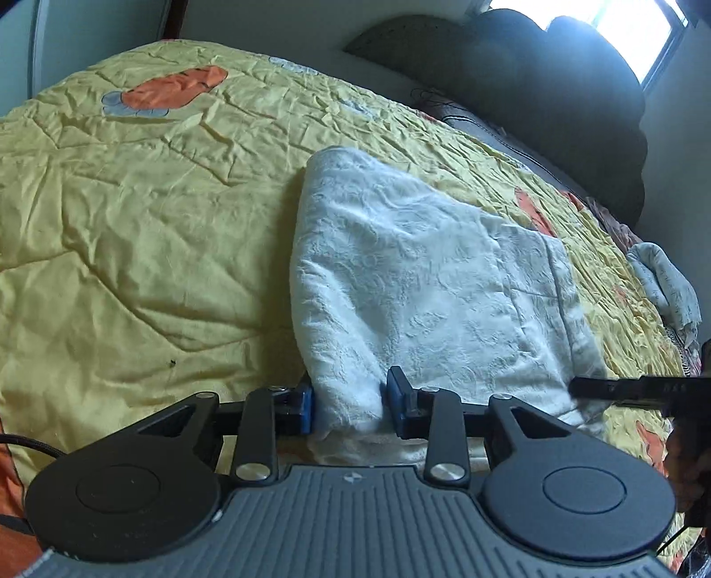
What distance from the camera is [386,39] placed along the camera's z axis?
1019 mm

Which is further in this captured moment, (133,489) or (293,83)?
(293,83)

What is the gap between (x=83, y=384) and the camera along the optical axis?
10.8 centimetres

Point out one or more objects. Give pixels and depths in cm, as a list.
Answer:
- dark padded headboard (556,89): 108.1 cm
- white fleecy pants (427,285): 19.9 cm
- yellow bedspread (133,231): 16.5 cm

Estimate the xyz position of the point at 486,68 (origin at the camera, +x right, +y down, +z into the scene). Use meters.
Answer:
(0.570, -0.972, 1.067)

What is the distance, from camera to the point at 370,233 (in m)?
0.20

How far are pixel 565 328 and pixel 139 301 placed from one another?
316mm

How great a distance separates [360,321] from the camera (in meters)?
0.16

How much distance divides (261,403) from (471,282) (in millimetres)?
178

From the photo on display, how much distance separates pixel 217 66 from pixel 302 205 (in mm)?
385

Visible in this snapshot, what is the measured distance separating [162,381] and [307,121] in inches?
13.49

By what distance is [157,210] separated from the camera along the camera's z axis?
0.18 meters

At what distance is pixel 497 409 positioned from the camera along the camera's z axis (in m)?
0.09

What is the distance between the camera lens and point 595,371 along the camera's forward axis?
221 millimetres

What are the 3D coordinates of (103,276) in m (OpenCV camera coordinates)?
(-0.135, -0.012, 0.143)

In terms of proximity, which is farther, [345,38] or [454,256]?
[345,38]

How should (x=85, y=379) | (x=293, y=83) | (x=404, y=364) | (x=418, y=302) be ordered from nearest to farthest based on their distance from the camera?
(x=85, y=379) < (x=404, y=364) < (x=418, y=302) < (x=293, y=83)

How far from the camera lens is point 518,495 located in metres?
0.05
